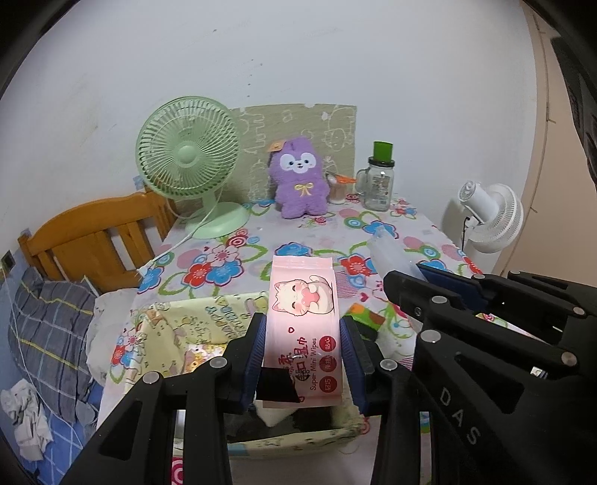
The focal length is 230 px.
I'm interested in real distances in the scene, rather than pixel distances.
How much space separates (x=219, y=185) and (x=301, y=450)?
18.48 inches

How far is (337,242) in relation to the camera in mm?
479

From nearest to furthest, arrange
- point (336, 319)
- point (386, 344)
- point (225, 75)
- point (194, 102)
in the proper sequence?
point (336, 319)
point (386, 344)
point (194, 102)
point (225, 75)

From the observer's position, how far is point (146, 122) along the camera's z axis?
292 millimetres

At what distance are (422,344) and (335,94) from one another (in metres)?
0.669

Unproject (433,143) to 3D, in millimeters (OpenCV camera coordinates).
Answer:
(462, -412, 630)

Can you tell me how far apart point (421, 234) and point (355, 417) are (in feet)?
1.585

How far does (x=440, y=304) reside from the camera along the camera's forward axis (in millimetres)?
82

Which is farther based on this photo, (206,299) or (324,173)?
(324,173)

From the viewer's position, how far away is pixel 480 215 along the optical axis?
2.088 feet

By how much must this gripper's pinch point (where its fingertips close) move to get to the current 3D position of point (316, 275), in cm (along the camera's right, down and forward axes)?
(1.0, -2.6, 0.9)

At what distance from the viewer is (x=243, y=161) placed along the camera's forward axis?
1.944 feet

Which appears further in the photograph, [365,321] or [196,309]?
[365,321]

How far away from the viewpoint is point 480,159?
2.219ft

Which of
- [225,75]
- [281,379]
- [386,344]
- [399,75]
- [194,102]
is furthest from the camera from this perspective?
[399,75]

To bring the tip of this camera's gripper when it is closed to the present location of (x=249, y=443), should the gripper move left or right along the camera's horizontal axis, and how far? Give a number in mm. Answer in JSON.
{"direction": "left", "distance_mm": 35}

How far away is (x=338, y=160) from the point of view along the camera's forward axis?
63.9cm

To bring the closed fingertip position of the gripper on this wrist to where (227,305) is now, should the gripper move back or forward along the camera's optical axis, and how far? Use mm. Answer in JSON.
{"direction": "forward", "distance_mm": 99}

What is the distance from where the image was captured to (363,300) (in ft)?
1.136

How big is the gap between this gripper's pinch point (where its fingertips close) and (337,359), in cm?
3.3

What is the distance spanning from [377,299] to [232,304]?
0.740ft

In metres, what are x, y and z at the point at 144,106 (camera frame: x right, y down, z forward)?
(-0.435, -0.429, 0.415)

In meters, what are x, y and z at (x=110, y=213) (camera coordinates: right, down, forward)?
(-0.610, -0.153, 0.537)

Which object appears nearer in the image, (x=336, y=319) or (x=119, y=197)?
(x=336, y=319)

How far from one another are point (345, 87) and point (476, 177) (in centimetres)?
68.8

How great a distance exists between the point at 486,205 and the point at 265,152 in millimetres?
763

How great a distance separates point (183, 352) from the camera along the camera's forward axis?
0.820ft
